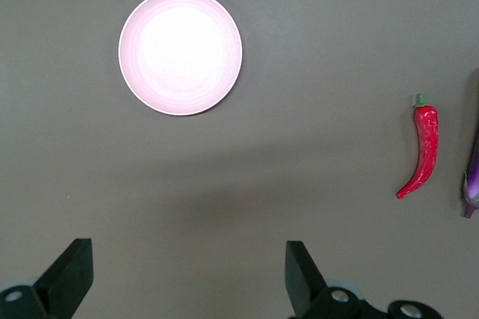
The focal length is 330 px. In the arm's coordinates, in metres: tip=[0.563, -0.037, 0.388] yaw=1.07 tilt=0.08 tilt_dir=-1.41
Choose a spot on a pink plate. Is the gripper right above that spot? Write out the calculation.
Pink plate: pixel (180, 45)
Going straight down, the gripper lands at: (219, 127)
Offset right in the image ≈ -0.060 m
Offset up in the image ≈ 0.137 m
Image right, in the arm's axes = (cos(yaw), sin(yaw)) = (cos(1.07), sin(1.07)) = (0.480, 0.877)
Image up, in the arm's axes = (-sin(yaw), cos(yaw)) = (-0.877, 0.480)
Move = offset right × image right + offset up × image up = -0.060 × (0.480, 0.877) + 0.137 × (-0.877, 0.480) = (-0.149, 0.013) m
New position = tip + move = (0.563, -0.037) + (-0.149, 0.013) = (0.414, -0.024) m
Length of the move = √((-0.149)² + 0.013²) = 0.150 m
Lined up (within 0.02 m)? 0.150 ≥ 0.02, so no
